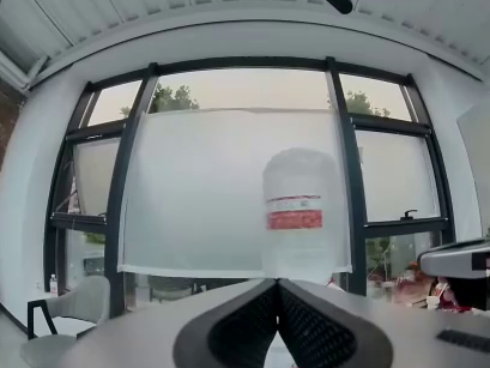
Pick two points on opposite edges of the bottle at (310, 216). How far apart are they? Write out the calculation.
Real size ≈ 25.8 cm
Edges: (266, 216), (344, 216)
Size in the image = 344 - 266 = 78 px
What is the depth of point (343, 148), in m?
1.201
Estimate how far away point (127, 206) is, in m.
1.128
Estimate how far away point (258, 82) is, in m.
1.405
